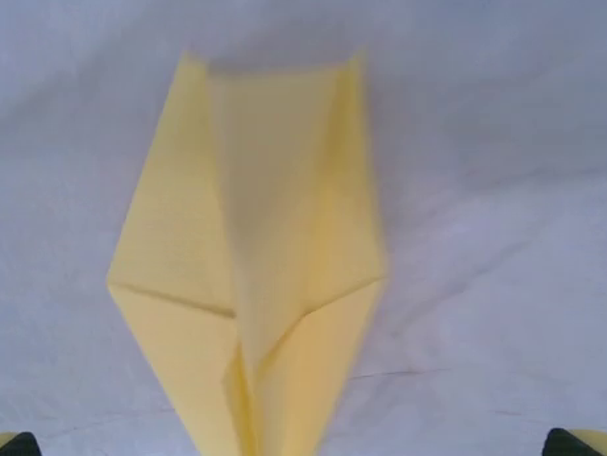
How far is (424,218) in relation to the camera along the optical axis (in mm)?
217

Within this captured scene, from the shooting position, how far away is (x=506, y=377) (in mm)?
211

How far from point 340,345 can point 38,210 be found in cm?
14.7

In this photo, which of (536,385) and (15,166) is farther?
(15,166)

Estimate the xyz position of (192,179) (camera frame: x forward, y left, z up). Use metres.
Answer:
(0.224, 0.048, 0.021)

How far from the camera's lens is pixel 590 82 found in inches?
8.47

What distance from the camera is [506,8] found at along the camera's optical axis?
0.718ft

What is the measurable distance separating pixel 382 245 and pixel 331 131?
0.053m

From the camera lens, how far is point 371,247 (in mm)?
217

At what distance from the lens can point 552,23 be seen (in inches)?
8.56

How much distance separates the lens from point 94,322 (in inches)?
8.82

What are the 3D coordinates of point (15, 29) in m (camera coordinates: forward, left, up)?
(0.233, 0.130, 0.089)

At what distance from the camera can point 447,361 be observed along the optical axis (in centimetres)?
21.3

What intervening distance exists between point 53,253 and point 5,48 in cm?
9.6

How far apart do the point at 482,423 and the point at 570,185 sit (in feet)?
0.340

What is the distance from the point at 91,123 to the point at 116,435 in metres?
0.139

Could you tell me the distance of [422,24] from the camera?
0.725 ft

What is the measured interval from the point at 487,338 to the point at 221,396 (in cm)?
11.4

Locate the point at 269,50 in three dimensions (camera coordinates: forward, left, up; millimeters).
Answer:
(225, 15, 75)
